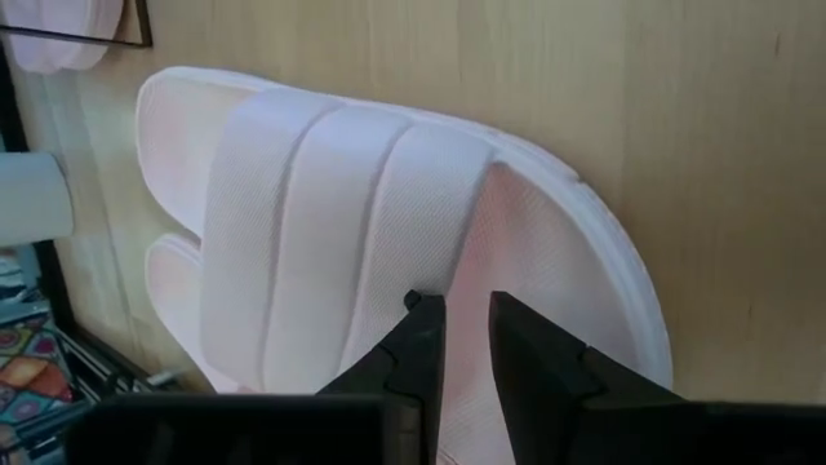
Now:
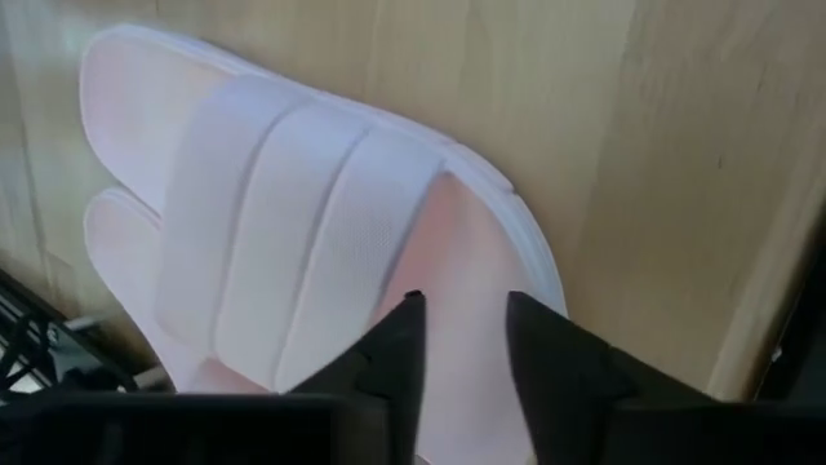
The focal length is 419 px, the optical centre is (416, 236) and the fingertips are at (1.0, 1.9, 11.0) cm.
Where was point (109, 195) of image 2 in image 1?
[164, 242]
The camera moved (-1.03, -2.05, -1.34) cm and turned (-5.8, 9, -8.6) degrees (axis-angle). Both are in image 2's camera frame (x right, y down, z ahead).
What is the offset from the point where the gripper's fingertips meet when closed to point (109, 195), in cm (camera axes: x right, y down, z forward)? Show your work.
Match in image 1: (164, 242)
Lens distortion: small
With the camera's turn undone = (164, 242) rotated by (5.8, -9, 8.6) degrees = (67, 150)
Parallax in y = 150 - 195 = -45 px
Pixels from centre = 150 - 236 = -86 px
Depth = (focal length * move down - pixels from centre * move ahead) / parallax = (419 * (-2.05) - (-86) * (-1.34)) / (-45) = (-858.95 - 115.24) / (-45) = -974.19 / (-45) = 21.6 cm
Right of the camera: about -16.1 cm
Down from the camera: about -2.2 cm
From the fingertips = (right, down, depth) - fingertips = (-16.1, -2.2, 21.6) - (1.0, 1.9, 11.0) = (-17.1, -4.1, 10.6) cm
Is that point where the fingertips would close? no
